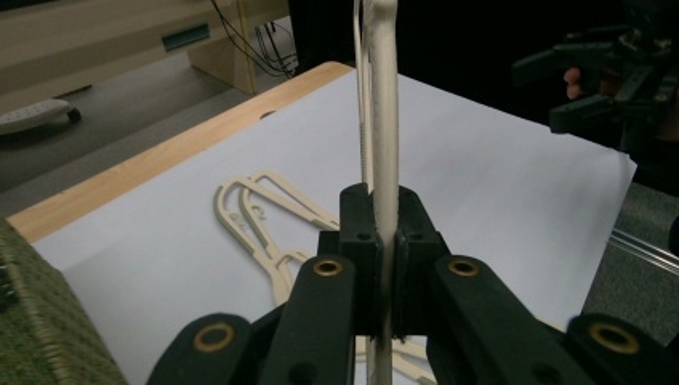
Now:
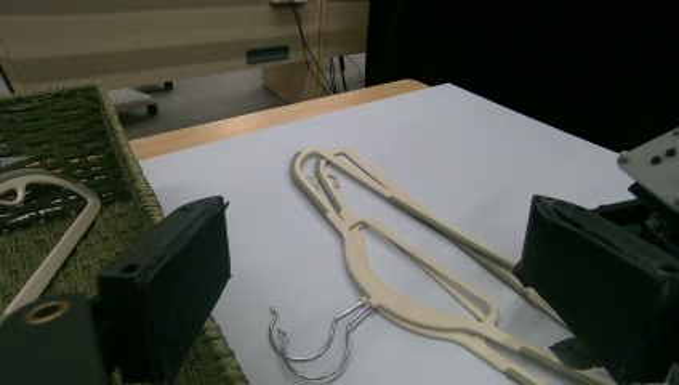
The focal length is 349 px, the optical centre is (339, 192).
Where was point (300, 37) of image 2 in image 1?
[216, 12]
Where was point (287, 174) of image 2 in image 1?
[212, 213]
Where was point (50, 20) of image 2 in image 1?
out of view
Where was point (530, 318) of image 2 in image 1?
hidden
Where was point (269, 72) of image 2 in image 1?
[195, 52]
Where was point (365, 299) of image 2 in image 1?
hidden
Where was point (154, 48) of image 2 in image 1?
[54, 54]
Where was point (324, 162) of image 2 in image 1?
[247, 192]
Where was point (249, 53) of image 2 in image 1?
[165, 39]
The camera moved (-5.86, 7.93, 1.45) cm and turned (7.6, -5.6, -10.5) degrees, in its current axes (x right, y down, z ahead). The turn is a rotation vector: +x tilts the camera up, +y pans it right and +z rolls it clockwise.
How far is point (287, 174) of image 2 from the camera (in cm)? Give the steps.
In image 1: (212, 213)
Lens distortion: small
Corrected for the turn = (212, 213) rotated by (-7.6, 5.6, 10.5) degrees = (242, 238)
Parallax in y = 238 - 174 = 64 px
Pixels from centre = 238 - 192 = 46 px
Depth = (focal length * move down - pixels from centre * move ahead) / parallax = (349 * 7.93 - 46 * 1.45) / 64 = (2767.57 - 66.7) / 64 = 2700.87 / 64 = 42.2 cm
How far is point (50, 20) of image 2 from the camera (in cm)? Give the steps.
In image 1: out of view, so can't triangulate
Depth ≈ 107.2 cm
